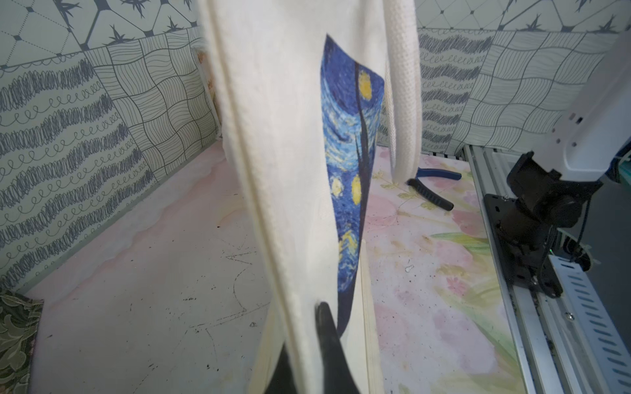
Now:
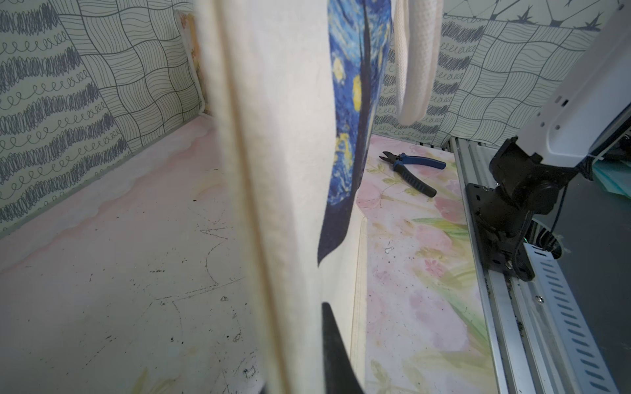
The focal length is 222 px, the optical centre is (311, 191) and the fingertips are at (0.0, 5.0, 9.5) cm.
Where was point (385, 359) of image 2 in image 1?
[412, 382]
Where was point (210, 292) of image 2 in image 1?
[239, 318]
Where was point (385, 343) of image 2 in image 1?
[411, 367]
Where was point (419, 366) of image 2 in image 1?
[447, 389]
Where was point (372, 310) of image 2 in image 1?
[396, 332]
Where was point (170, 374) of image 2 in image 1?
out of view
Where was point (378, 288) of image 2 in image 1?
[400, 308]
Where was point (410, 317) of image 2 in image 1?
[435, 338]
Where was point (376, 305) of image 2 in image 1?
[400, 327]
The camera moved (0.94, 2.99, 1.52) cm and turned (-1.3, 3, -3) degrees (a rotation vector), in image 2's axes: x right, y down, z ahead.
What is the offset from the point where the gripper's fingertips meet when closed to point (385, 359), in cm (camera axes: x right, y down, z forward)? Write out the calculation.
Same point in image 1: (412, 382)
Lens distortion: small
Corrected for the turn = (412, 382) rotated by (1.3, -3, 3) degrees = (387, 374)
Disparity in y = 374 − 359 = 15 px
Pixels from centre = 374 − 191 = 183 px
Depth = (focal length × move down − pixels from centre × move ahead) ÷ disparity = (222 × 2.99 − 183 × 1.52) ÷ 15 = (663.78 − 278.16) ÷ 15 = 385.62 ÷ 15 = 25.7 cm
Right of the camera ≈ 8.6 cm
Down from the camera ≈ 18.3 cm
Offset = (right, down, depth) − fingertips = (8.6, 18.3, 25.7) − (0.0, 5.0, 9.5) = (8.6, 13.3, 16.2) cm
Would the fingertips close on that exact spot? no
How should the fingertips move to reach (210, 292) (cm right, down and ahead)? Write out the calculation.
Same point in image 1: (239, 318)
Lens distortion: small, but non-square pixels can throw off triangulation
Depth by eye ≈ 30.4 cm
Right of the camera ≈ -13.8 cm
Down from the camera ≈ 13.0 cm
Offset = (right, down, depth) − fingertips = (-13.8, 13.0, 30.4) − (0.0, 5.0, 9.5) = (-13.8, 8.0, 20.9) cm
Would the fingertips close on that exact spot? no
